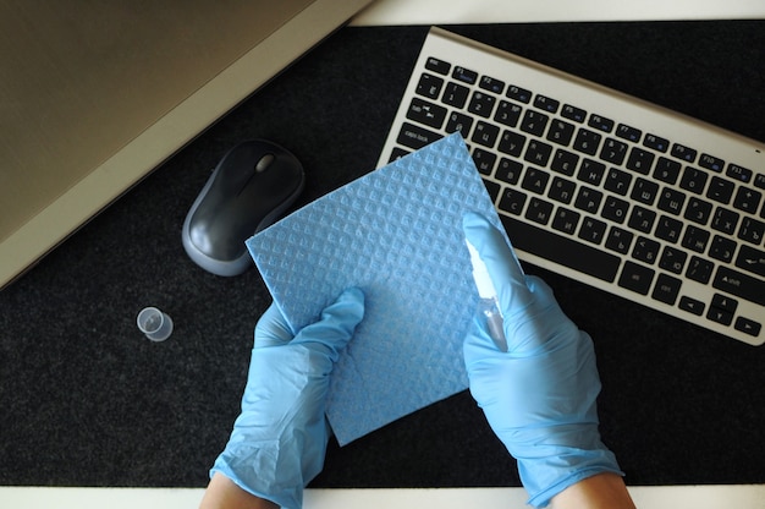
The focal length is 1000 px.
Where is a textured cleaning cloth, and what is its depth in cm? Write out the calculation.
Position in the image: (391, 277)
Opposite edges: (364, 433), (406, 157)
Size in pixels = √((406 − 364)² + (433 − 157)²) = 279 px
True size ≈ 18.4 cm
Depth = focal length × true size ÷ size in pixels = 1000 × 18.4 ÷ 279 = 65.9 cm
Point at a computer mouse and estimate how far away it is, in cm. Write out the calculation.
Position in the image: (240, 204)
Opposite edges: (197, 263), (281, 147)
Size in pixels = √((281 − 197)² + (263 − 147)²) = 143 px
True size ≈ 9.5 cm
Depth = focal length × true size ÷ size in pixels = 1000 × 9.5 ÷ 143 = 66.4 cm
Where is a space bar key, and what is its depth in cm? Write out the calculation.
Position in the image: (561, 250)
Opposite edges: (502, 223), (616, 272)
Size in pixels = √((616 − 502)² + (272 − 223)²) = 124 px
True size ≈ 8.1 cm
Depth = focal length × true size ÷ size in pixels = 1000 × 8.1 ÷ 124 = 65.3 cm
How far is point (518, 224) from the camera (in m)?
0.66
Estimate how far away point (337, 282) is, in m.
0.66
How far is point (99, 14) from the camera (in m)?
0.53
